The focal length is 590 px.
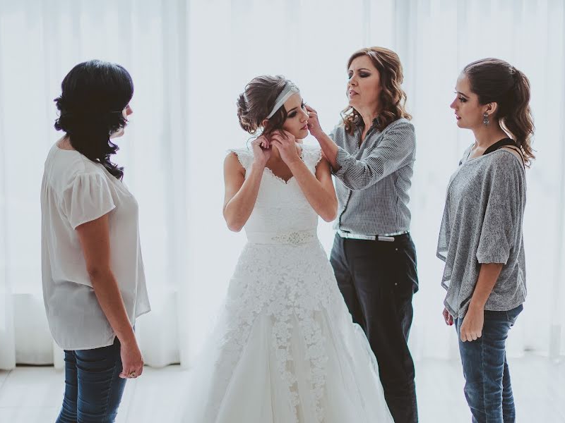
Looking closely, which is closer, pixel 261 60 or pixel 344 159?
pixel 344 159

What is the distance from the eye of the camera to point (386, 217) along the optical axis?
2182 mm

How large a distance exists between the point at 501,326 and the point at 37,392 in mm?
2270

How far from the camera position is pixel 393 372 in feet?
7.28

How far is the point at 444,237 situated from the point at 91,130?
1240 millimetres

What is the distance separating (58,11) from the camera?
301cm

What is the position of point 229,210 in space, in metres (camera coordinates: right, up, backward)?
(-0.17, 0.00, -1.91)

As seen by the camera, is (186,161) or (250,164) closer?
(250,164)

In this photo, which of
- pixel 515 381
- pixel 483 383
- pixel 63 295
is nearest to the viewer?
pixel 63 295

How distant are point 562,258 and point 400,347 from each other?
1.60m

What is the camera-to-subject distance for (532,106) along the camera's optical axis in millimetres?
3205

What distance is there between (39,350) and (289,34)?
2.17 meters

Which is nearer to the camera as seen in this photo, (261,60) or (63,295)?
(63,295)

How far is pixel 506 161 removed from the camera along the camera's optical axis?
5.81ft

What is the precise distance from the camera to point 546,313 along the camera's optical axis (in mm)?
3393

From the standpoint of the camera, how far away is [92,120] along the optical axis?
1531 millimetres

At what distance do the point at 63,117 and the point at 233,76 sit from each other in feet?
5.40

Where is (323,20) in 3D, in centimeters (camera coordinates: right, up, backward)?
(21, 99, -308)

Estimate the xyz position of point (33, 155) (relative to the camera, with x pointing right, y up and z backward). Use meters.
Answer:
(-1.31, 0.29, -3.13)

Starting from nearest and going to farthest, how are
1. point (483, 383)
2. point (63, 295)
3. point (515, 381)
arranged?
point (63, 295) → point (483, 383) → point (515, 381)

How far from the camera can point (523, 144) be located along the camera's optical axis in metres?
1.87

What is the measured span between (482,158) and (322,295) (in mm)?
669

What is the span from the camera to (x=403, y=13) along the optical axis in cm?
311
